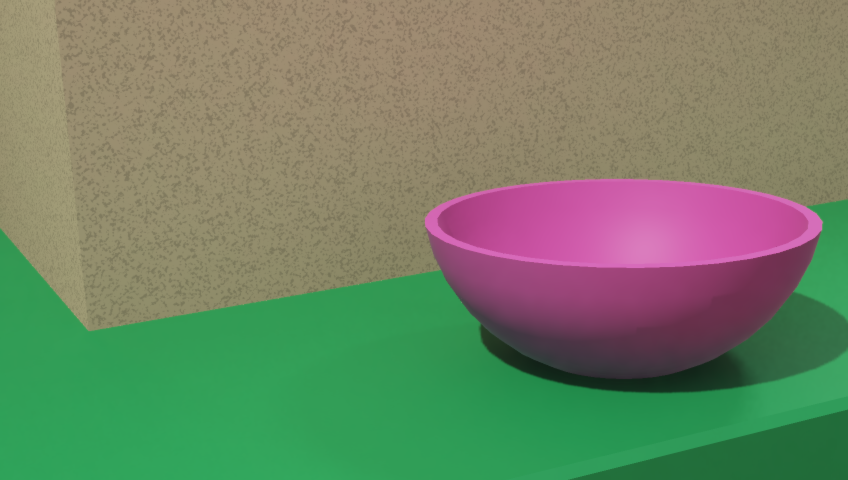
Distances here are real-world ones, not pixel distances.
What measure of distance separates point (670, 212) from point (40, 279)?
19.4 cm

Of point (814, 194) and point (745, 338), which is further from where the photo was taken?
point (814, 194)

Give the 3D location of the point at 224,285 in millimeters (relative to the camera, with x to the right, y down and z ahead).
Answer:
(-56, 13, 326)

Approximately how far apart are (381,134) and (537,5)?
2.57 inches

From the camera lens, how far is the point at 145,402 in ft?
0.85

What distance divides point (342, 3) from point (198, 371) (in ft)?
0.37

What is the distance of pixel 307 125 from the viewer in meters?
0.33

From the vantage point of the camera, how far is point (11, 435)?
243mm

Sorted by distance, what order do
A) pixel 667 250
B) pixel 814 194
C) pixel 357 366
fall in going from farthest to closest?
pixel 814 194 → pixel 667 250 → pixel 357 366

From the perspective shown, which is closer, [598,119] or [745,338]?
[745,338]

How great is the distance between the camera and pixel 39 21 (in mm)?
310

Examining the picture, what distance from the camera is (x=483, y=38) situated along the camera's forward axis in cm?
35.1

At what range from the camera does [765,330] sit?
29.5cm

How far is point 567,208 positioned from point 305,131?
0.253 feet

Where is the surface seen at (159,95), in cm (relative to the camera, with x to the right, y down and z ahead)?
(-7.0, -3.8, 30.7)

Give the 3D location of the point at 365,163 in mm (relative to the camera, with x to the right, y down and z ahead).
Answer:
(-17, -22, 340)

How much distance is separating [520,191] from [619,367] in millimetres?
74

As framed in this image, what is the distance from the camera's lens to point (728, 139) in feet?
1.33

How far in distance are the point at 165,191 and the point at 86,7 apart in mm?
52

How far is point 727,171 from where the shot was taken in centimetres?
40.9

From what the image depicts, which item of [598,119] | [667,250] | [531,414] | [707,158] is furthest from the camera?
[707,158]

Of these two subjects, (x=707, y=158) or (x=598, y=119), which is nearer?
(x=598, y=119)

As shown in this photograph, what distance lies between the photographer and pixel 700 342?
0.25 metres
